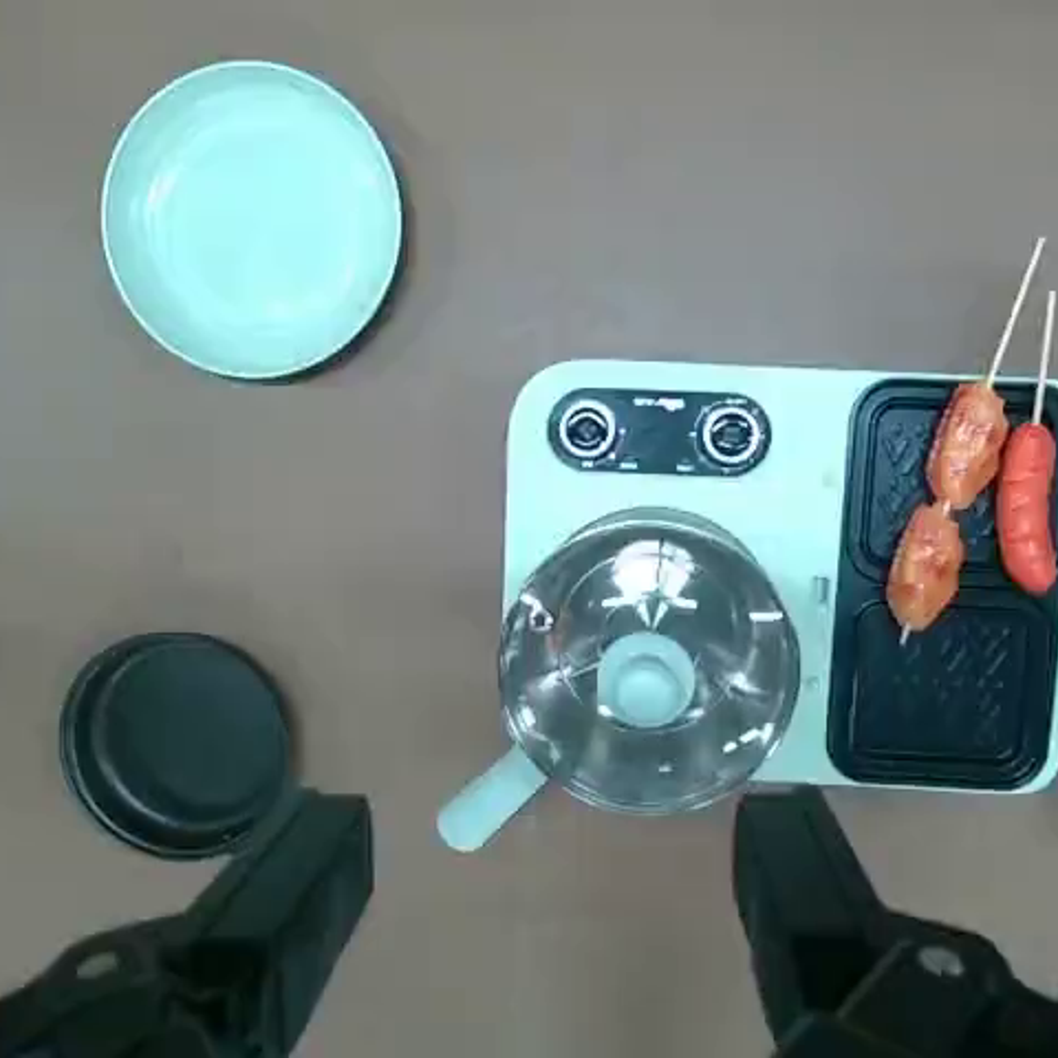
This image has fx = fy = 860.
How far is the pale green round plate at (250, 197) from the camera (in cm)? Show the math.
Actual span ≈ 20.1 cm
Edge pixels: (252, 62), (252, 378)
Apparent span = 378 - 62 = 316 px
Depth = focal length × actual span / apparent span = 860 × 20.1 / 316 = 54.7 cm
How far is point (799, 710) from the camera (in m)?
0.537
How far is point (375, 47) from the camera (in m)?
0.555
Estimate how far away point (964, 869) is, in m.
0.587
